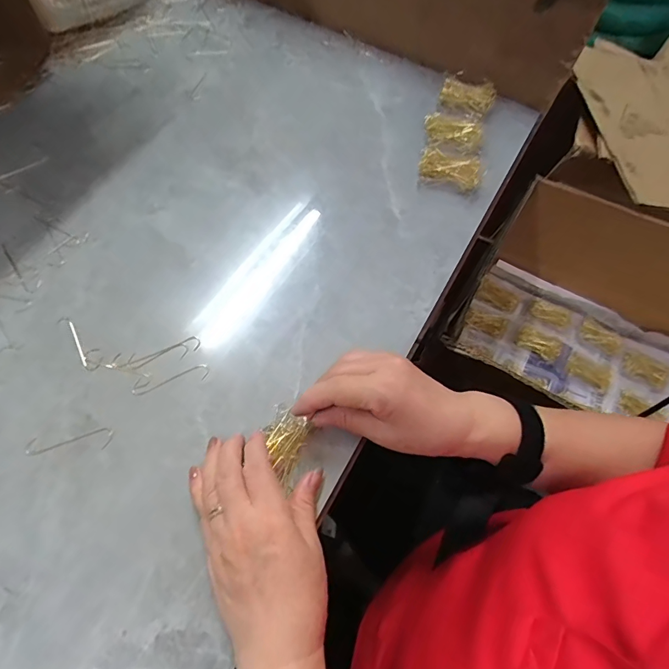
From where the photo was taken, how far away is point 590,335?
29.47 inches

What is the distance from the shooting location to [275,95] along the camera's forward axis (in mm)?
564

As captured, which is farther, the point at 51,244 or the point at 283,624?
the point at 51,244

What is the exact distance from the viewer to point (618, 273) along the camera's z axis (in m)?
0.69

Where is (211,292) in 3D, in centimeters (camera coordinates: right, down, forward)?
(-11.8, -4.0, 41.2)

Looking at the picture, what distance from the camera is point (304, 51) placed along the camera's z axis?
2.066 feet

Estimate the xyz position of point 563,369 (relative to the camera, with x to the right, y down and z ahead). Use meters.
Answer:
(0.380, 0.059, 0.714)

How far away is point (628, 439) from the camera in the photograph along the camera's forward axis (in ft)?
1.11

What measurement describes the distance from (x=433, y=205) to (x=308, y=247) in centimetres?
15.5

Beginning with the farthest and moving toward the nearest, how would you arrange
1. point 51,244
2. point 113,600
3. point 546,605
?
point 51,244, point 113,600, point 546,605

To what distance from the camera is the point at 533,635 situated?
0.21 m

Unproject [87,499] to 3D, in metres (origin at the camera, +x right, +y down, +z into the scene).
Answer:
(-0.183, 0.122, 0.319)

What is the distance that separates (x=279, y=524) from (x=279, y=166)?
39.5cm

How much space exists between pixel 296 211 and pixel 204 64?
0.995ft

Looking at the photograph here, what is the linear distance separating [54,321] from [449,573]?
39.9 centimetres

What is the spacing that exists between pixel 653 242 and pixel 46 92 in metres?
0.85

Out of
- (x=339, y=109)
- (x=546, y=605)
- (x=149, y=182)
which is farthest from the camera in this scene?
(x=339, y=109)

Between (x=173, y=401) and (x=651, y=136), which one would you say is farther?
(x=651, y=136)

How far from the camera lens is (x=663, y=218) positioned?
1.964 feet

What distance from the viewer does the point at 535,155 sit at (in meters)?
0.74

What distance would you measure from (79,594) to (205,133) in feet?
1.59

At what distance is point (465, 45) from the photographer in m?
0.61

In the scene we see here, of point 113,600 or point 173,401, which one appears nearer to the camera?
point 113,600
